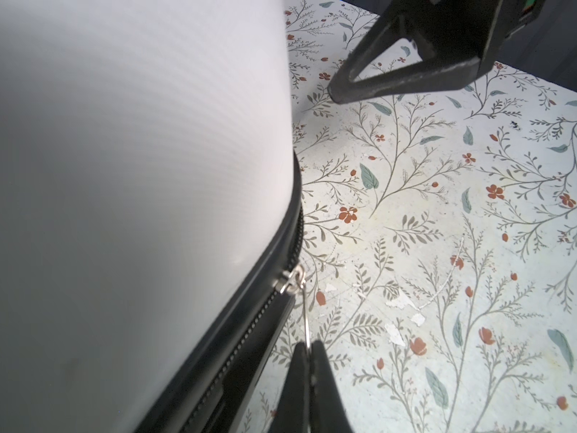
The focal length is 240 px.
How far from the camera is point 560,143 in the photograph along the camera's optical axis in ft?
0.893

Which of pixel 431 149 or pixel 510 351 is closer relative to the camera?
pixel 510 351

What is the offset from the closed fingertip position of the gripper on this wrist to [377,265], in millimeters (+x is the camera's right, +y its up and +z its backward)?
(72, 11, -113)

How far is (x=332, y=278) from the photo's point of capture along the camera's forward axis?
0.665 ft

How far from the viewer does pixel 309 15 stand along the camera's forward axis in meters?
0.418

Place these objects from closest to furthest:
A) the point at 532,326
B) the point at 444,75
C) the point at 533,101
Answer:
1. the point at 444,75
2. the point at 532,326
3. the point at 533,101

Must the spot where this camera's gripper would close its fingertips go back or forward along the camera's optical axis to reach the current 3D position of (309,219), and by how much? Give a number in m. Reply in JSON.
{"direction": "forward", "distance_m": 0.136}

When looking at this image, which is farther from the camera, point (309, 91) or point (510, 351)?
point (309, 91)

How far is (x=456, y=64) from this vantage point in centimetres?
12.4

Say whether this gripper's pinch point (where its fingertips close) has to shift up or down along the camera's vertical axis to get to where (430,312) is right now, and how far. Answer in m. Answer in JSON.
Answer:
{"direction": "down", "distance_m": 0.022}

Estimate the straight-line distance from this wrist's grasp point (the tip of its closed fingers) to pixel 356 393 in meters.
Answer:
0.103

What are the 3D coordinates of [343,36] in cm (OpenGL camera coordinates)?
(9.0, 27.1, -38.5)

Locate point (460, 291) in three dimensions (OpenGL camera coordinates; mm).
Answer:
(147, -59, -194)

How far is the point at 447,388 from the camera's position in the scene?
0.163 meters

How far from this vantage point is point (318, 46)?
37.2cm

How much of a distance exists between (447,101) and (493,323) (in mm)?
265

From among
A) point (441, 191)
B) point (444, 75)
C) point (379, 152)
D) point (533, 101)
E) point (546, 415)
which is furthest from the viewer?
point (533, 101)

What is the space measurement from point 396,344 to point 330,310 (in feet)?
0.178

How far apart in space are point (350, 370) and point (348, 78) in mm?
186

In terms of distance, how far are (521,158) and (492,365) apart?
228mm

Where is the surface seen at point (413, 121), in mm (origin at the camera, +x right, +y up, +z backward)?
(157, 111, -292)

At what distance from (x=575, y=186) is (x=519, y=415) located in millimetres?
243

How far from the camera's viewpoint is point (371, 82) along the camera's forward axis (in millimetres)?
141

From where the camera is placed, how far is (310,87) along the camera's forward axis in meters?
0.324

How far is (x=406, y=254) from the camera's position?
211 mm

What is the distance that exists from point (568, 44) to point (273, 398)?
0.596m
